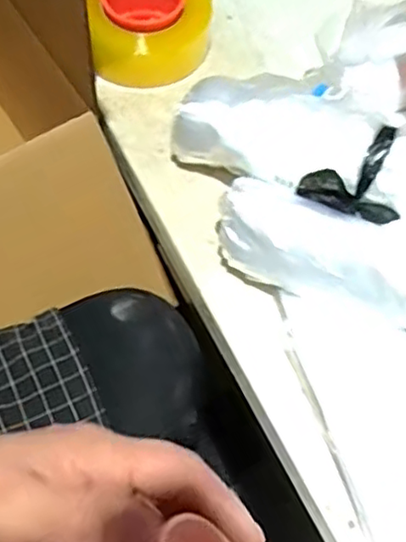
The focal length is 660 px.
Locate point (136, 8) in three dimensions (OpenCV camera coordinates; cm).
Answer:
(-6.5, -25.5, 62.0)

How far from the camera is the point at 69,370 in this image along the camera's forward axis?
44.7 cm

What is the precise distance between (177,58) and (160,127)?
0.243ft

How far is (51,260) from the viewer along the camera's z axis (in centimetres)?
57.9

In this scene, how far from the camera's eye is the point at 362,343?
0.49 meters

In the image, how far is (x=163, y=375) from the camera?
472mm

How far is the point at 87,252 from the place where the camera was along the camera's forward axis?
0.59 m

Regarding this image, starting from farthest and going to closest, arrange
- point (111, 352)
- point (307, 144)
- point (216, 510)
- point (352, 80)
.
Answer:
point (352, 80), point (307, 144), point (111, 352), point (216, 510)

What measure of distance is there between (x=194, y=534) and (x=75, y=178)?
13.25 inches

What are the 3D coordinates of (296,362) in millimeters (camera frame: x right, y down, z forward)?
(69, 67, 499)

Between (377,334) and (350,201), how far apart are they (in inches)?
4.01

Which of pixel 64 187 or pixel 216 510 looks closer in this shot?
pixel 216 510

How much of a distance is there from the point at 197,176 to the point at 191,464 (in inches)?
13.17

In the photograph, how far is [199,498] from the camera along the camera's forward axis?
289 millimetres

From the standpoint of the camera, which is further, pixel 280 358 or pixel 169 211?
pixel 169 211

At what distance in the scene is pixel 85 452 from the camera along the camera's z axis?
0.920 ft

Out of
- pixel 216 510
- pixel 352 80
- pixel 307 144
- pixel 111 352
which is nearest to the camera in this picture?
pixel 216 510

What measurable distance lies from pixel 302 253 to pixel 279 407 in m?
0.11

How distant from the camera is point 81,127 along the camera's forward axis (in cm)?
53.5

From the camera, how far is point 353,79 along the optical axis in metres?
0.57

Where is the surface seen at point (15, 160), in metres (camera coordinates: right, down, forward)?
(-0.150, -0.089, 0.520)

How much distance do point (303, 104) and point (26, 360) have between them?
28.7 cm
